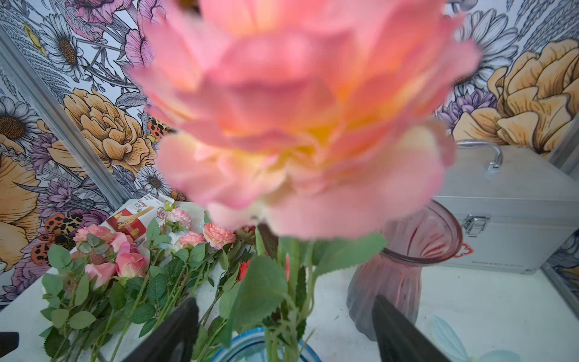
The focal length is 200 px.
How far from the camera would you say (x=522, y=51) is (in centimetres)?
31.9

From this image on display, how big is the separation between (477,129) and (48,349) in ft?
2.899

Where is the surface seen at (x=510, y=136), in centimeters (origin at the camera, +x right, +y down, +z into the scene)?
(43.7, -9.6, 39.0)

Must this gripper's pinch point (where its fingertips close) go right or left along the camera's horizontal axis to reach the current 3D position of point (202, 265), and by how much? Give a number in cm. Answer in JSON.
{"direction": "left", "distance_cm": 18.0}

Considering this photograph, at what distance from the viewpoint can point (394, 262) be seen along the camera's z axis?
0.673 ft

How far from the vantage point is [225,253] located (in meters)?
0.431

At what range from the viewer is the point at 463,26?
31.8 cm

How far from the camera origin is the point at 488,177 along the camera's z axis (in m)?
0.336

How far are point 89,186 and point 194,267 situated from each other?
1.768 ft

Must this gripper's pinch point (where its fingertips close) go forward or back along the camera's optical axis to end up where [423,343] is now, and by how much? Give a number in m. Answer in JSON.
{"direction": "back", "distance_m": 0.031}

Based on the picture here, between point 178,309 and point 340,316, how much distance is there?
0.348m

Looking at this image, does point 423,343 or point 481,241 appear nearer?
point 423,343

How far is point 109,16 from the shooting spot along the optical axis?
41.5cm

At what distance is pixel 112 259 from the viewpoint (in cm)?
47.4

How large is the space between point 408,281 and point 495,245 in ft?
0.779

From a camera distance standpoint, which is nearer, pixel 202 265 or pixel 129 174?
pixel 202 265

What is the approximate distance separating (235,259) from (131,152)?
483 millimetres

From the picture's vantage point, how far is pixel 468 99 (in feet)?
1.216

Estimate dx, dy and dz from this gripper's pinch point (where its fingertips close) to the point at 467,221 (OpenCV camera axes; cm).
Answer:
(29.7, -0.2, 23.2)

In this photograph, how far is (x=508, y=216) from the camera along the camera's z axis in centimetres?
31.1

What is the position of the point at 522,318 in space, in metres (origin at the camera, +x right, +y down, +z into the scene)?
(0.383, 0.192, 0.324)

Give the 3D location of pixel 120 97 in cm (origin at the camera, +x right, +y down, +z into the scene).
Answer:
(-42.3, -22.0, 52.2)

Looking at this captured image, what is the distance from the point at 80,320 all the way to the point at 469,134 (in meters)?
0.816

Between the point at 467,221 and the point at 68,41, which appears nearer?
the point at 467,221

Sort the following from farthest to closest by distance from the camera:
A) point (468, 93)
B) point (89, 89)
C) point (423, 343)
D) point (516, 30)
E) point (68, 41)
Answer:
point (89, 89)
point (68, 41)
point (468, 93)
point (516, 30)
point (423, 343)

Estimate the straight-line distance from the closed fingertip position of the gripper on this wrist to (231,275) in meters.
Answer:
0.346

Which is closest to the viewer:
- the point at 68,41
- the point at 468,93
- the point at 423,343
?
the point at 423,343
